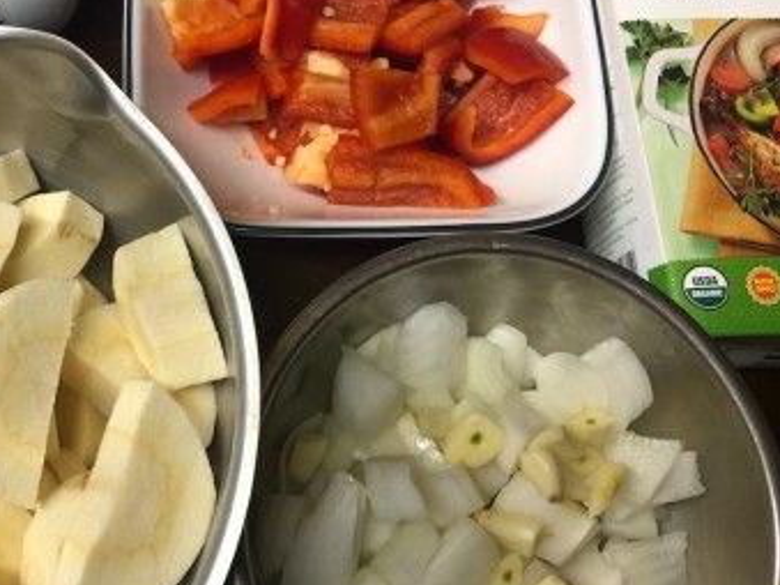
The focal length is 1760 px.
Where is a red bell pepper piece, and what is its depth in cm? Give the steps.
Pixel: (401, 178)
Edges: (327, 166), (493, 192)
Size in the image = √((493 - 327)² + (192 - 166)²) = 168 px
Actual size ≈ 5.4 cm
Depth = focal length · actual size / size in the image = 1760 · 5.4 / 168 = 56.6 cm
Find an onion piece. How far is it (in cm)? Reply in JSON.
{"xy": [327, 546], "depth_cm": 50.0}
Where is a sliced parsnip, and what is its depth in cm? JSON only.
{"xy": [3, 388], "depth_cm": 45.4}
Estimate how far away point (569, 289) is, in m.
0.526
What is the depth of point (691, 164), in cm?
55.5
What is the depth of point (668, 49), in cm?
57.0
